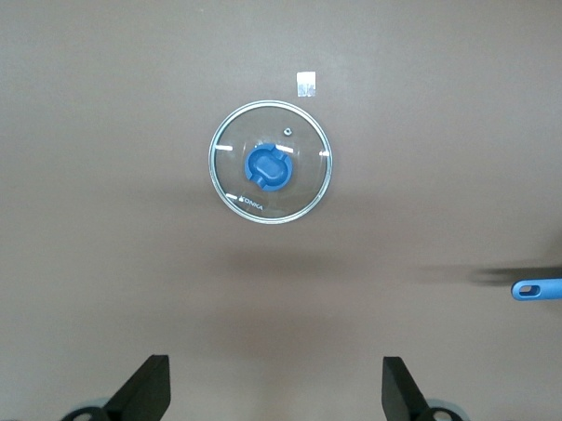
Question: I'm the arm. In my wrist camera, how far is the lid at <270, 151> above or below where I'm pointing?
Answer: 13.3 centimetres up

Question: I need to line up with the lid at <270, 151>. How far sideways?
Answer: 2.9 centimetres to the left

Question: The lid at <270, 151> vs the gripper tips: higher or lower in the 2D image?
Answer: Higher

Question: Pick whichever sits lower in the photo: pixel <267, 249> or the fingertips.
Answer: The fingertips

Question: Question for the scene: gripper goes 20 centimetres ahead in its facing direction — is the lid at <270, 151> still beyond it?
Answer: Yes

